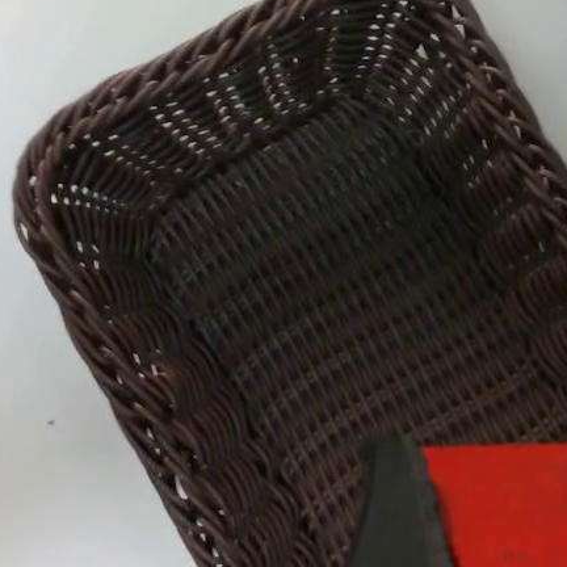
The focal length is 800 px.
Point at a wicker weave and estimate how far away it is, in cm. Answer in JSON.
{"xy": [310, 235], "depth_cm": 35.2}
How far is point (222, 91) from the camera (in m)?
0.323
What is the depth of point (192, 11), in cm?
37.1
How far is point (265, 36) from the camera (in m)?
0.306
